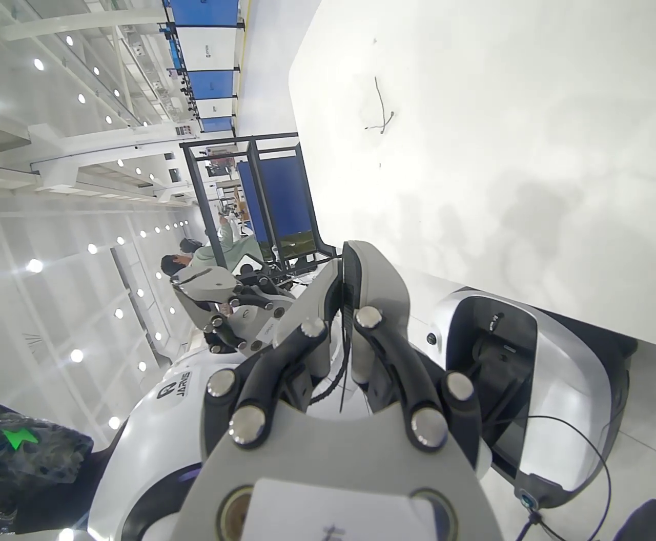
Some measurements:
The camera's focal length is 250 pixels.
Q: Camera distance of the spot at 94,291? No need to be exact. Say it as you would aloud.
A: four hundred sixteen centimetres
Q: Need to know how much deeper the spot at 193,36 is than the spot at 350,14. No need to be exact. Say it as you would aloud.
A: two hundred seventy-nine centimetres
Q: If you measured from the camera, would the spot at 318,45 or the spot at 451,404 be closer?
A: the spot at 451,404
